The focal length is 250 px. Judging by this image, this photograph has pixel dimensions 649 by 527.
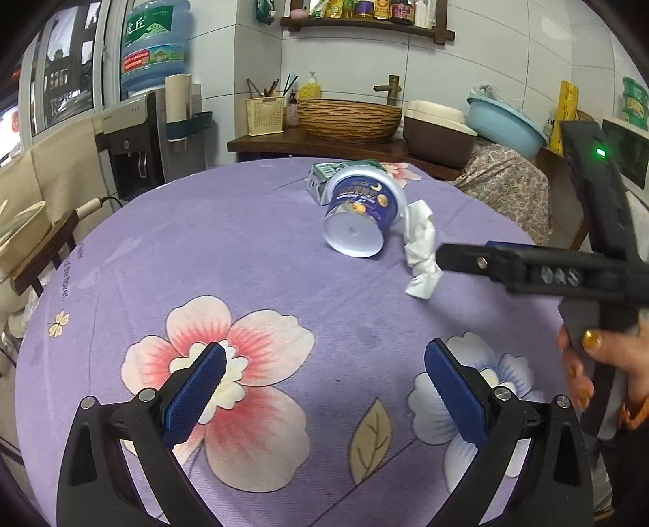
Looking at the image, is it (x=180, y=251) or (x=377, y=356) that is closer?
(x=377, y=356)

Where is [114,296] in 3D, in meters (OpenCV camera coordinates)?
(-0.221, 0.025, 0.191)

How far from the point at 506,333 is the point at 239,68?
1.04 m

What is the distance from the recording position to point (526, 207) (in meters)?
0.60

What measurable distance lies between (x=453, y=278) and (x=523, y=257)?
0.542 ft

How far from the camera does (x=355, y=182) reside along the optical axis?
0.24m

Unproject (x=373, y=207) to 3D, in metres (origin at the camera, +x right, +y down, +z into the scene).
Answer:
(0.045, -0.060, 0.224)

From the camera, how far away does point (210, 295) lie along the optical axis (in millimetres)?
209

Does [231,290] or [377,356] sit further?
[231,290]

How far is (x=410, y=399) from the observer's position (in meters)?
0.15

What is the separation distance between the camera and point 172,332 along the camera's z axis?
0.573 ft

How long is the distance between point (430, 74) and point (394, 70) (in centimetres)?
16.4

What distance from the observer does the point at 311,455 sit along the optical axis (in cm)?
12.0

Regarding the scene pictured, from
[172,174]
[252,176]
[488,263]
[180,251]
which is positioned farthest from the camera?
[172,174]

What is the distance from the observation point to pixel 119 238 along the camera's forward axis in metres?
0.26

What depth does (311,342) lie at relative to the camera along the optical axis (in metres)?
0.18

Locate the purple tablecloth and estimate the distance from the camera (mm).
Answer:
(243, 243), 265 mm

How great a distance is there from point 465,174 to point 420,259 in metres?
0.58

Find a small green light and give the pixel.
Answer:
(600, 152)
